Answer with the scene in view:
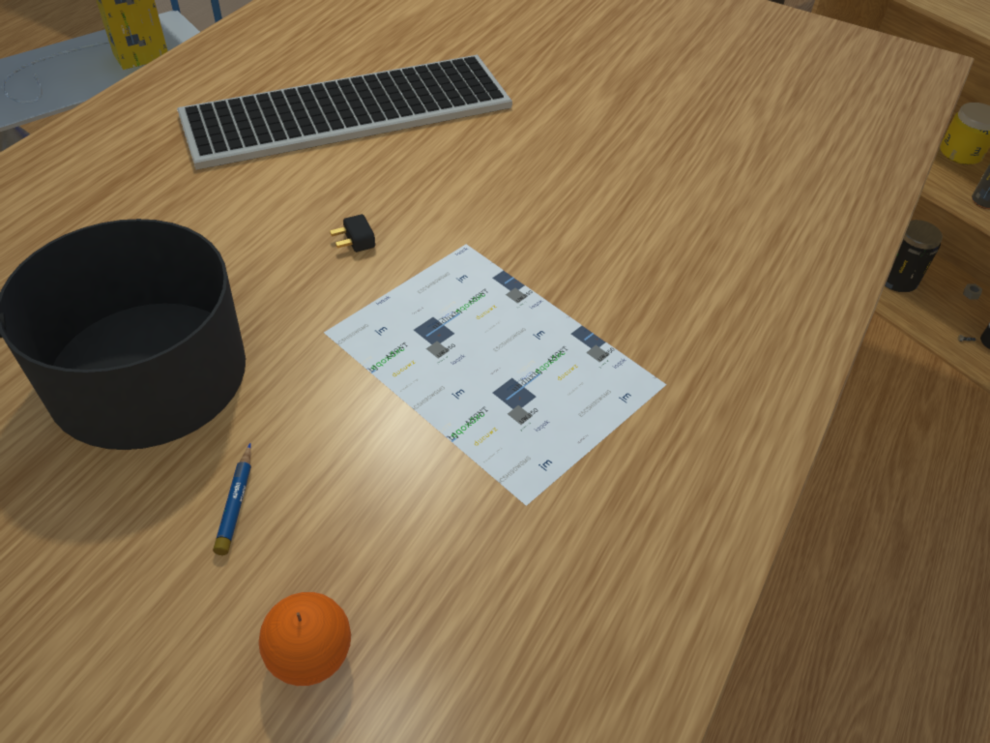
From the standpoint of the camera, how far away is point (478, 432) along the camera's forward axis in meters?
0.843

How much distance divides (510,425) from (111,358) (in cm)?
41.2

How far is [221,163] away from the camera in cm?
110.2

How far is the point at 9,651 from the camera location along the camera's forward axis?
0.685 m

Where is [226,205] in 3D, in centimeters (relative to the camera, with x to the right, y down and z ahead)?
(-32.6, -20.1, 105.4)

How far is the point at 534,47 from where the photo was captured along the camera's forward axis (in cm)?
132.7

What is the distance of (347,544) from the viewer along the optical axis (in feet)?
2.490

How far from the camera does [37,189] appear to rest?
1.060 meters

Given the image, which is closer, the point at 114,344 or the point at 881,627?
the point at 114,344

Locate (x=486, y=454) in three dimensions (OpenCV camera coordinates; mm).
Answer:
(-8, 79, 827)

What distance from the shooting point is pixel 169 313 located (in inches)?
36.46

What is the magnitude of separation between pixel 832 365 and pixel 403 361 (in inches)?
17.85

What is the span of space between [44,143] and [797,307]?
958 mm

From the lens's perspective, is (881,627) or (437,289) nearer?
(437,289)

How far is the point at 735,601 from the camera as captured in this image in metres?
0.738

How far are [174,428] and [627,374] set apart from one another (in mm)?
449
